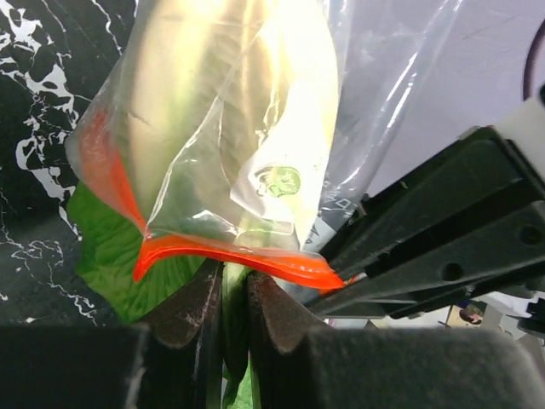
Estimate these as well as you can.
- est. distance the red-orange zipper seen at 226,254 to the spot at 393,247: 0.096 m
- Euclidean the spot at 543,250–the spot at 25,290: 0.305 m
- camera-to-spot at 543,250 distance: 0.155 m
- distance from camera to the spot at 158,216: 0.119 m
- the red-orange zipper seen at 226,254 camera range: 0.114 m
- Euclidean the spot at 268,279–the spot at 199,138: 0.048 m
